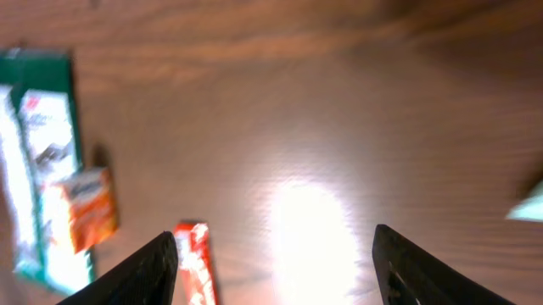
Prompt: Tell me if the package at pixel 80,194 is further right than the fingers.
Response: no

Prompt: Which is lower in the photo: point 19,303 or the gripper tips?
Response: Point 19,303 is lower in the photo.

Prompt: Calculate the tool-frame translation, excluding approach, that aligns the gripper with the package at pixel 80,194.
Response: Move 18.2cm to the left and 7.5cm down.

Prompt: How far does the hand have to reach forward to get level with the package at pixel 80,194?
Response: The package at pixel 80,194: 14.8cm.

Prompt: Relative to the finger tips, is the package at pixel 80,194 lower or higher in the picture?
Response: The package at pixel 80,194 is higher in the picture.

